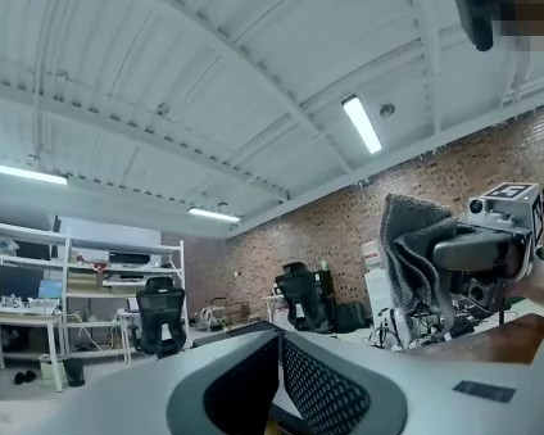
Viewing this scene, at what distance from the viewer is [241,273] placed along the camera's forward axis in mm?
5321

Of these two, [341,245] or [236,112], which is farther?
[341,245]

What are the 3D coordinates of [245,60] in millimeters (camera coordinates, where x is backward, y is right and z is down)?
(-1695, -284, -1591)

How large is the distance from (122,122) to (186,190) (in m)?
2.080

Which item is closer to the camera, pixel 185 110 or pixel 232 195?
pixel 185 110

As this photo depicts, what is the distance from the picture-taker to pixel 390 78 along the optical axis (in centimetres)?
208.9

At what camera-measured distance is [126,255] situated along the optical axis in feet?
10.252

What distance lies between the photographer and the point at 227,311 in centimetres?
457.8

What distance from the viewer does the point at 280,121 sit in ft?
9.016

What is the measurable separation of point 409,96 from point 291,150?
7.048 ft

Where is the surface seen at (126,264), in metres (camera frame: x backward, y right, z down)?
(-3.029, -2.658, 0.812)

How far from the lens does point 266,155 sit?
3.490m

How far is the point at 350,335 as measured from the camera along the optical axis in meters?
2.684

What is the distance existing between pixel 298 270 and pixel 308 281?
0.199 metres

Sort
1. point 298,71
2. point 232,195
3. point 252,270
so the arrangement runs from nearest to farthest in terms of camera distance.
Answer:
point 298,71, point 232,195, point 252,270

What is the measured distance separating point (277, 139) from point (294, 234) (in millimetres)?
2294

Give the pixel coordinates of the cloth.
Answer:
(409, 248)

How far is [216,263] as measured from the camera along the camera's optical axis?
5.700 meters
